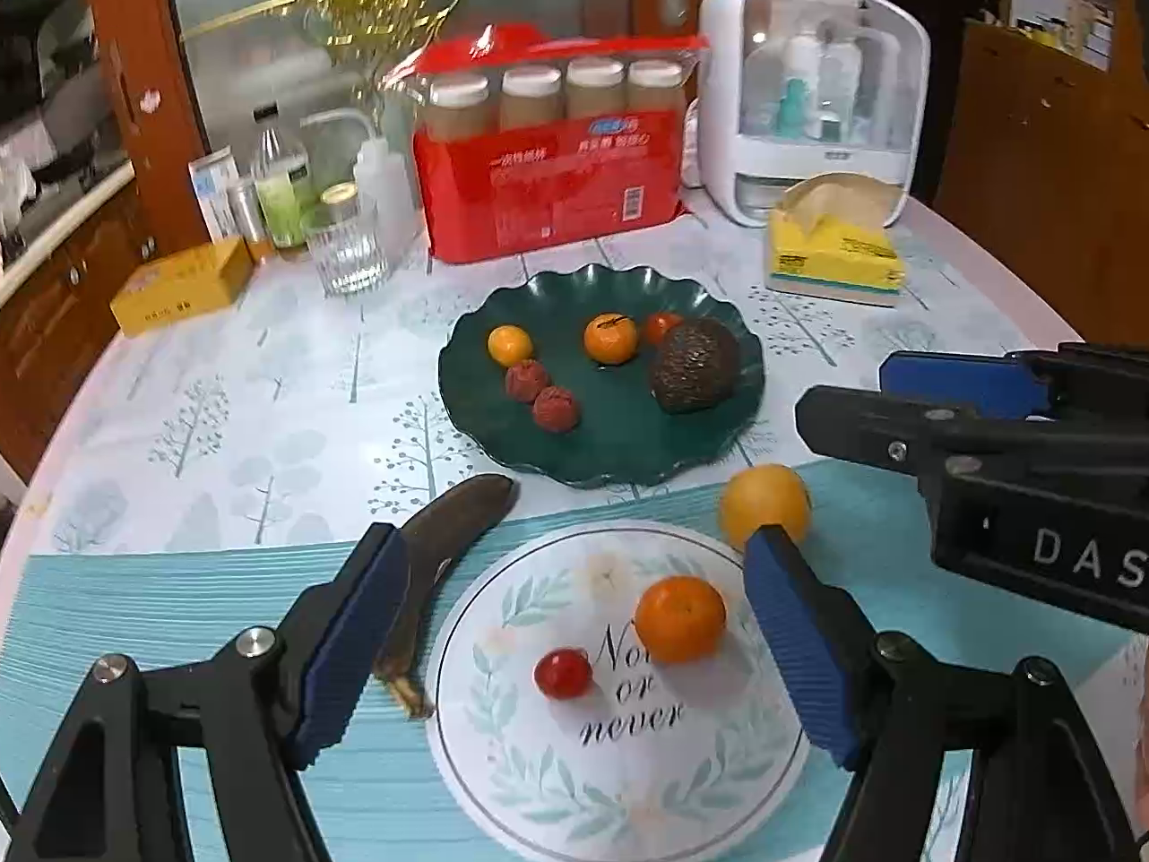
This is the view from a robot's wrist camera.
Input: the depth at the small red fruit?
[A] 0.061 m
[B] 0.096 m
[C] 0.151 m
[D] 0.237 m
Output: D
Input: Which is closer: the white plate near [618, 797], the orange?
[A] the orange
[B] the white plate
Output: B
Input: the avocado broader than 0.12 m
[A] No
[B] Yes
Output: A
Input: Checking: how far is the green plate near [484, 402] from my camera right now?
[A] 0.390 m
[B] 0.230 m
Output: A
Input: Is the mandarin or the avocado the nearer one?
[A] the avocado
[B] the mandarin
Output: B
